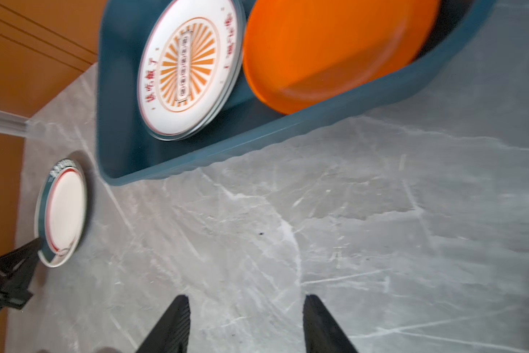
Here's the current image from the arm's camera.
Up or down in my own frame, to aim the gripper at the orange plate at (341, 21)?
up

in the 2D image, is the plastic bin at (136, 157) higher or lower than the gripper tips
higher

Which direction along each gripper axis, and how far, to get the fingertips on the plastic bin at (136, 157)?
left 138 millimeters, down 44 millimeters and forward 229 millimeters

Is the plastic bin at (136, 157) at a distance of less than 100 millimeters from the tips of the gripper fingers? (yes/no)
no

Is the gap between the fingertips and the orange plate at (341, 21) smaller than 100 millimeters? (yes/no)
no

